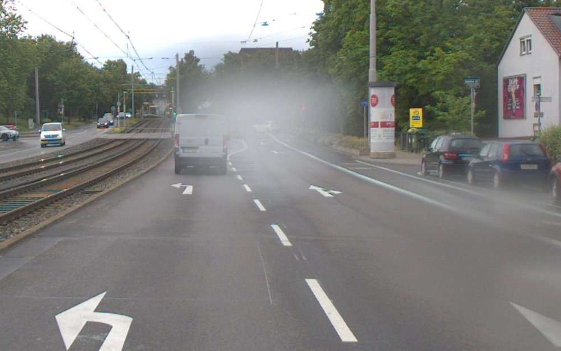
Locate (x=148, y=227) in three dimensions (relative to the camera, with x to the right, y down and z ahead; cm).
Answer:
(-222, 84, 1533)

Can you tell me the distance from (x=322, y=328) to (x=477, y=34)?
192ft

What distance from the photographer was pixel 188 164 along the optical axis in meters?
33.7

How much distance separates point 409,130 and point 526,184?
33150 millimetres

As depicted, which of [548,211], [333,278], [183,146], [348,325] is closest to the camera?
[348,325]

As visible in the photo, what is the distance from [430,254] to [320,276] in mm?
2754

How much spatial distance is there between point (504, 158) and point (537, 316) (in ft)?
67.0

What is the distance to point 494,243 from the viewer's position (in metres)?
14.2

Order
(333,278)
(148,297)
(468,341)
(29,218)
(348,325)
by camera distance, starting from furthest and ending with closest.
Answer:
(29,218)
(333,278)
(148,297)
(348,325)
(468,341)

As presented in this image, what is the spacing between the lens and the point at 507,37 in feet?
214

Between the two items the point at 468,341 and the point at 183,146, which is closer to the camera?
the point at 468,341

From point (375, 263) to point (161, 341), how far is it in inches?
209

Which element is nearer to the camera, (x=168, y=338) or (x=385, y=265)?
(x=168, y=338)

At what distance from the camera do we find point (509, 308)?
349 inches

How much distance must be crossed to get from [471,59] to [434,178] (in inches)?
1188

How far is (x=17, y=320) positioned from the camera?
7.65 meters

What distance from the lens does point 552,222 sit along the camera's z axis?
18178 mm

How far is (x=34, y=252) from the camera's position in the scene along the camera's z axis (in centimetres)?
1167

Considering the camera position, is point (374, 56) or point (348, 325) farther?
point (374, 56)

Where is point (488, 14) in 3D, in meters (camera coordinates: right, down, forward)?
(14.29, -10.56, 64.19)

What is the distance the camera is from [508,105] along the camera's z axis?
6164 cm

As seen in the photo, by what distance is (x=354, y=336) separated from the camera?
7.32 metres

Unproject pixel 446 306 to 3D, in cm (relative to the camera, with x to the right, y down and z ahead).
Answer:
(156, 117, 887)
